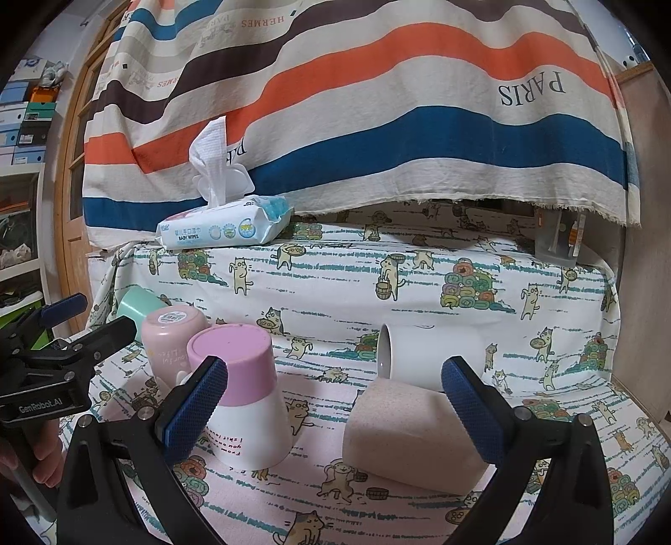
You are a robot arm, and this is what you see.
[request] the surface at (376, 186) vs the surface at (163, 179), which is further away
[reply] the surface at (163, 179)
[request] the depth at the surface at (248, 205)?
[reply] 32.5 cm
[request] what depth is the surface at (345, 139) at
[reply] 32.1 cm
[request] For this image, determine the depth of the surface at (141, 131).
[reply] 34.2 cm
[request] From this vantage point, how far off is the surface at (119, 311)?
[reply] 31.5 cm
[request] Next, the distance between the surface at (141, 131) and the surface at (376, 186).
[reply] 48.6 cm
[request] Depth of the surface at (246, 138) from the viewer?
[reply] 36.0 cm
